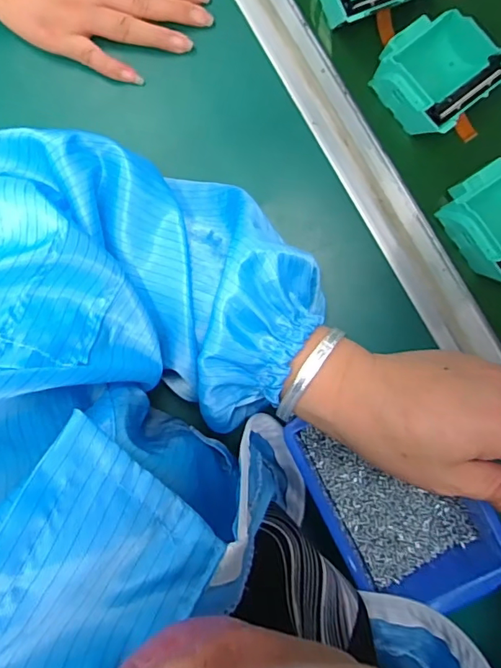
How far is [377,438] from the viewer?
0.26 m

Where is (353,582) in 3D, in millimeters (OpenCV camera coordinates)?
(65, 155, 323)

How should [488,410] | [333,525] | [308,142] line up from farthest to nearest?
[308,142] → [333,525] → [488,410]

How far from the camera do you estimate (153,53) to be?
1.221 feet

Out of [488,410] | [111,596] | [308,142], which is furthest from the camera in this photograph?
[308,142]

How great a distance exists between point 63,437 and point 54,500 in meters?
0.02

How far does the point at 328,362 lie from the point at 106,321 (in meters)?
0.12

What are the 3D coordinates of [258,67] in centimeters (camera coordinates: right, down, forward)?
(0.6, -21.1, 37.2)

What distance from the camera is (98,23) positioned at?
358 mm

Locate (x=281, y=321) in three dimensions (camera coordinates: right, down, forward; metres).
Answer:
(0.018, -0.008, 0.279)

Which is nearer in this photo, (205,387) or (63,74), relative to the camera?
(205,387)

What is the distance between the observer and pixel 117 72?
0.37m

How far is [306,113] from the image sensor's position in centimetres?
36.9

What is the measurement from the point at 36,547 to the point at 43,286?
12.4 centimetres

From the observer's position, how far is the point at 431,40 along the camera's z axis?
1.165ft

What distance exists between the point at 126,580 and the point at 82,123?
34.0cm

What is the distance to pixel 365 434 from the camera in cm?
26.5

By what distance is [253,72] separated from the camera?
37.3 centimetres

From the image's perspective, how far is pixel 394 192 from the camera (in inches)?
14.52

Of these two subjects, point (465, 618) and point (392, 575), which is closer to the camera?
point (392, 575)

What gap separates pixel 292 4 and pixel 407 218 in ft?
0.64

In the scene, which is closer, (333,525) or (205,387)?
(205,387)

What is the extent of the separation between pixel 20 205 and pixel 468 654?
334 millimetres
